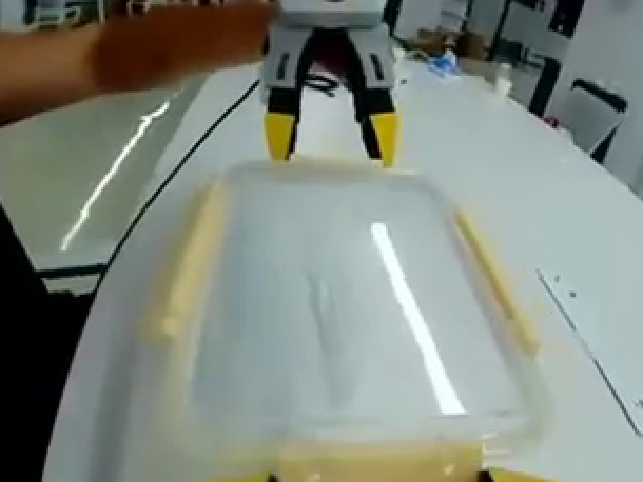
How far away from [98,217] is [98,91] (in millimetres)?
1757

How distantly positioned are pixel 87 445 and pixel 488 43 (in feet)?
23.397

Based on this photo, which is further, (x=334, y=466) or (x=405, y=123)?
(x=405, y=123)

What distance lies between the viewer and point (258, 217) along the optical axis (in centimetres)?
24.7

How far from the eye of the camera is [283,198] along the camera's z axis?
0.259 m

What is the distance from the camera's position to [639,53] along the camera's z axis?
2.255 meters

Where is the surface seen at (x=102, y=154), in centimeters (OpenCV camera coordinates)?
(-139.0, -56.6, 253.7)

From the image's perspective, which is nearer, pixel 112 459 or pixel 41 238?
pixel 112 459

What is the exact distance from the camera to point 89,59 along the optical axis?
0.422 metres

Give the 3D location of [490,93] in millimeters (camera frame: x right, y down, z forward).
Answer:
(691, -638, 1710)

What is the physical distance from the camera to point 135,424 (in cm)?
31.7

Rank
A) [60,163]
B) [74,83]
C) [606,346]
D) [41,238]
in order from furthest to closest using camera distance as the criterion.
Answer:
1. [60,163]
2. [41,238]
3. [606,346]
4. [74,83]

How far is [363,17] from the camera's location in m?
0.301

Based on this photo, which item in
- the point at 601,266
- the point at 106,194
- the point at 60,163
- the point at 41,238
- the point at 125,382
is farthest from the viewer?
the point at 60,163

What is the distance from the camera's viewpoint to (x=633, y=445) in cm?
34.6

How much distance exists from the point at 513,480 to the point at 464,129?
1.158 metres

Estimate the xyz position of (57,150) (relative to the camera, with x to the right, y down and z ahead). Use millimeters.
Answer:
(-1751, -630, 2533)

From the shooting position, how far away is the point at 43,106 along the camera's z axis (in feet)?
1.426

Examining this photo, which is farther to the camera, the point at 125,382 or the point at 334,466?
the point at 125,382

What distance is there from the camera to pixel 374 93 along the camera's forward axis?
0.990 feet

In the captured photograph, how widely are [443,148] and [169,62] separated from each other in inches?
27.18

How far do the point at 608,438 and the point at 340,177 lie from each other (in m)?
0.376

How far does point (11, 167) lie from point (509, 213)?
282.1 cm
